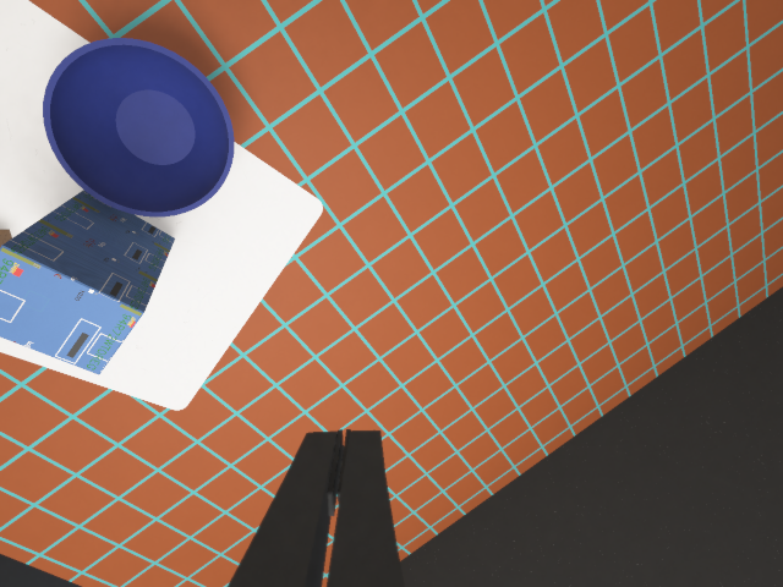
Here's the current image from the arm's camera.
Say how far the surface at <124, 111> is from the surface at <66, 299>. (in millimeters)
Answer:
169
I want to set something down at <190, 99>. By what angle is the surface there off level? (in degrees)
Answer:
52
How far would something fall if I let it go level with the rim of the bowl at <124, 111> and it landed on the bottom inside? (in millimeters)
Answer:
48
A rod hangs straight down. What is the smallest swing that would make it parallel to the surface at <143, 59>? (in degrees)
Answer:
27
